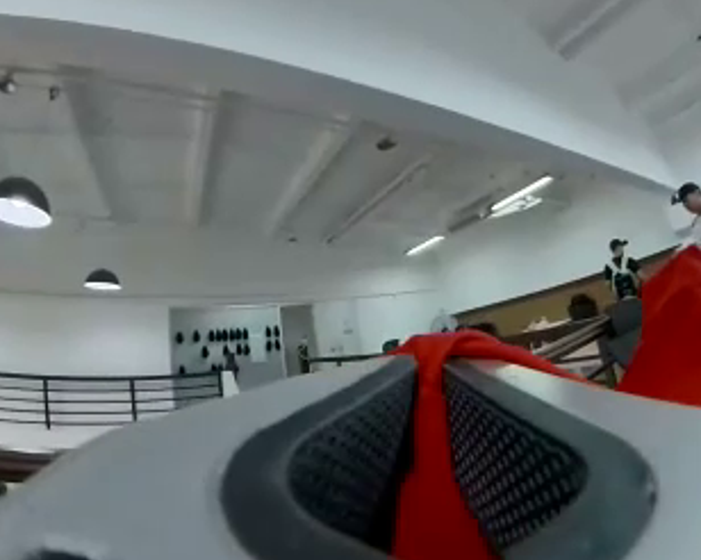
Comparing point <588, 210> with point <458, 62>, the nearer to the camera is point <458, 62>.
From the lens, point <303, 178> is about 5.02 m away.
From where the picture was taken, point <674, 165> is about 3.49 m away.
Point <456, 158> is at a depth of 4.67 m.
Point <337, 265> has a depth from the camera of 7.37 m.
